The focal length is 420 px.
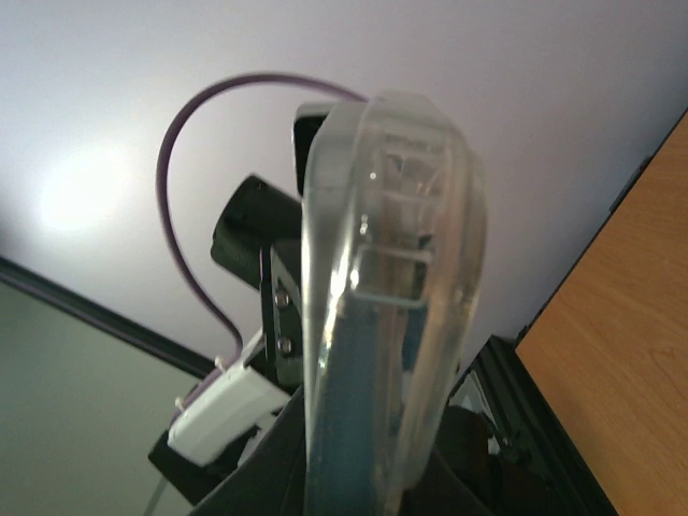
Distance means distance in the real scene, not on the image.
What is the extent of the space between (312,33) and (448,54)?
19.1 centimetres

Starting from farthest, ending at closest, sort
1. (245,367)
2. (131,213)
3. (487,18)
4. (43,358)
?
1. (43,358)
2. (131,213)
3. (487,18)
4. (245,367)

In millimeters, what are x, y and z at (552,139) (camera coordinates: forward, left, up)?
(595, -297, 166)

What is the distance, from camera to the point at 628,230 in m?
0.50

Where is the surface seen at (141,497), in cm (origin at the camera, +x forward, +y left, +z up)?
(91.2, 44.3, -52.9)

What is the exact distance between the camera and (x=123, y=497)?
2.993ft

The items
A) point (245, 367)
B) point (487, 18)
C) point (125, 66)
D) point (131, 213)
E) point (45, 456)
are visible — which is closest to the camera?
point (245, 367)

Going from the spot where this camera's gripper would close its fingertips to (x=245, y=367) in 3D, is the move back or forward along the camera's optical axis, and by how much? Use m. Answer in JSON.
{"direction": "forward", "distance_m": 0.255}

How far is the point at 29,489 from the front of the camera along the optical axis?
915 millimetres

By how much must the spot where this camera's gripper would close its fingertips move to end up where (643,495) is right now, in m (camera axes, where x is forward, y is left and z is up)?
(0.233, -0.235, -0.156)

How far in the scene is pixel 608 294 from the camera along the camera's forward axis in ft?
1.56

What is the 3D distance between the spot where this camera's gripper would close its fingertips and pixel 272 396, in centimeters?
28.6

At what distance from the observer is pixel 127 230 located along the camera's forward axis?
0.69 meters

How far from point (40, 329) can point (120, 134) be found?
41.9cm

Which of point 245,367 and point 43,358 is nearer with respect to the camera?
point 245,367

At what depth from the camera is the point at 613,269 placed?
489 millimetres

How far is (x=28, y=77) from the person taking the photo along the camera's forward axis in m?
0.63

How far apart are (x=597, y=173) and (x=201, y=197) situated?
0.59 meters

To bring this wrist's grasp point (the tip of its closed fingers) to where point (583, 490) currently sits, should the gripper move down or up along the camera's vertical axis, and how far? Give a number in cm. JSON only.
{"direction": "down", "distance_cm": 18.1}

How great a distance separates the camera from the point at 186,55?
0.60m

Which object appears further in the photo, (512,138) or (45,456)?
(45,456)

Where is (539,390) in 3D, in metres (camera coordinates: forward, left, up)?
(0.512, -0.240, -0.165)

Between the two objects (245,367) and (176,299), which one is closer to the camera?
(245,367)

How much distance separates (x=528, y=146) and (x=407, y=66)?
0.21 metres

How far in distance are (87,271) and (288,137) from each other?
423mm

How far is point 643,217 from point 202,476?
22.31 inches

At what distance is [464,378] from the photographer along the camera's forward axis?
70.5 cm
